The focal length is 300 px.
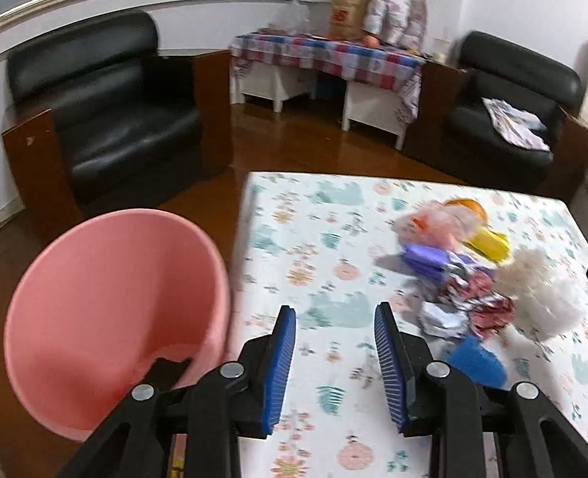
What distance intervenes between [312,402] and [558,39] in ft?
7.235

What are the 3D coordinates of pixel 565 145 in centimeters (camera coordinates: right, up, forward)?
(115.4, 41.1, 87.0)

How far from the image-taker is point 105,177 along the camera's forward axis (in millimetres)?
833

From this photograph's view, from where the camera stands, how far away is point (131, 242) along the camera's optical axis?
0.950ft

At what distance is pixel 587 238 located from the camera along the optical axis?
2.423 feet

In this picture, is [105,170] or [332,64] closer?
[105,170]

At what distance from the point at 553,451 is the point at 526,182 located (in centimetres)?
145.8

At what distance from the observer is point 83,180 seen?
769mm

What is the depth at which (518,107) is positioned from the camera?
3.991 ft

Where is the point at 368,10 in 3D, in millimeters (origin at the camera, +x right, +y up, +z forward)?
(387, 1339, 1369)

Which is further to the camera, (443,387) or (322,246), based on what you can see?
(322,246)

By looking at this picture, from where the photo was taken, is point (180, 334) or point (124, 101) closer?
point (180, 334)

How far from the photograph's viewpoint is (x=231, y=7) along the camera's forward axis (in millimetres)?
1539

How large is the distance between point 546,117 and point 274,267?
1762 mm

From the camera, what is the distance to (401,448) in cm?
16.1

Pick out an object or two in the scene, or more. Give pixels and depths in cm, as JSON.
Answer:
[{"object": "blue scrap", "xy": [476, 359], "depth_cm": 19.2}, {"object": "floral tablecloth", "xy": [333, 255], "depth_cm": 29.8}, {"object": "checked cloth", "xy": [328, 53], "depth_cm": 143.5}, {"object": "pink bucket", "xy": [117, 310], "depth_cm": 31.5}]

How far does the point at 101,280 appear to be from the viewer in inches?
11.45

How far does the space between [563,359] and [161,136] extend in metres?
1.154
